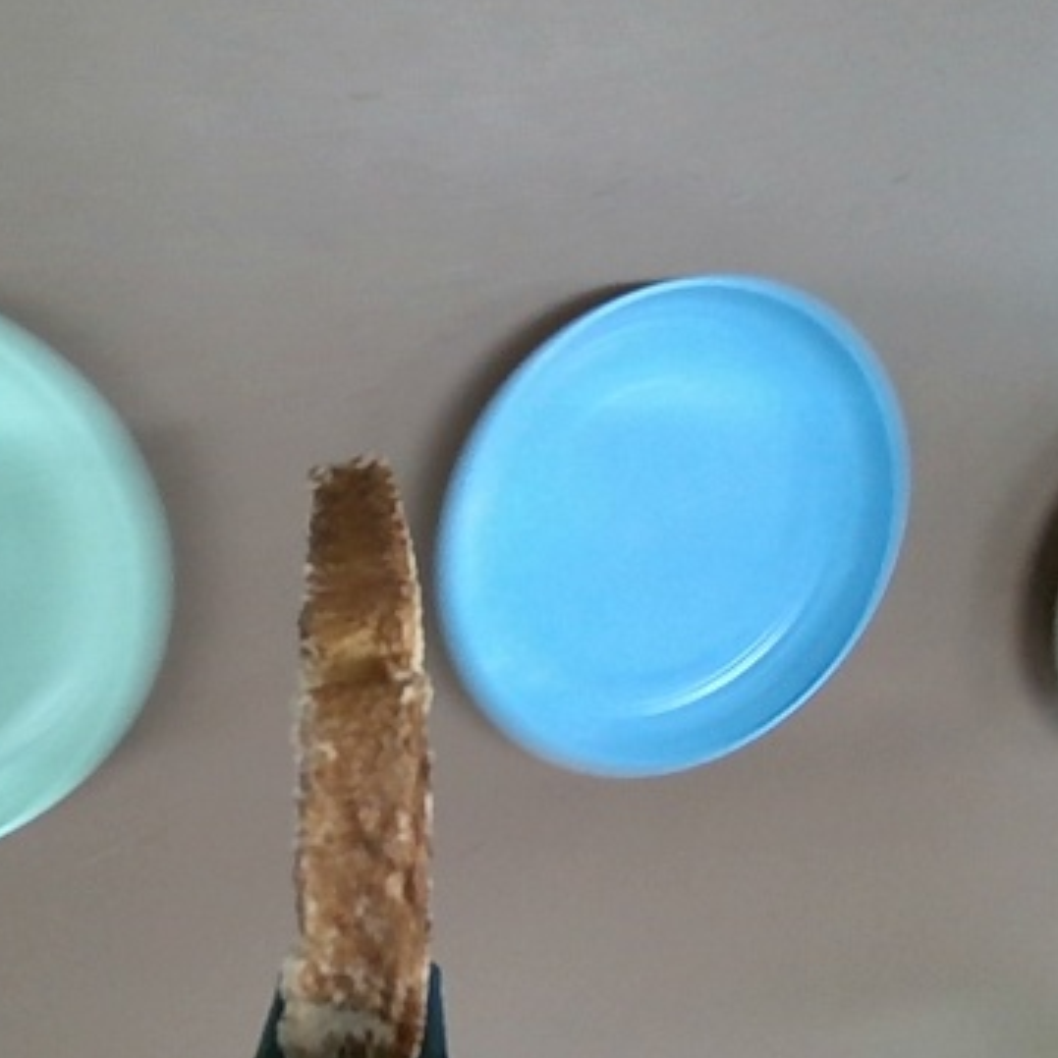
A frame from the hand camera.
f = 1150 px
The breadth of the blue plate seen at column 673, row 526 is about 20cm.
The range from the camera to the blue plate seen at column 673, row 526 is 46cm.
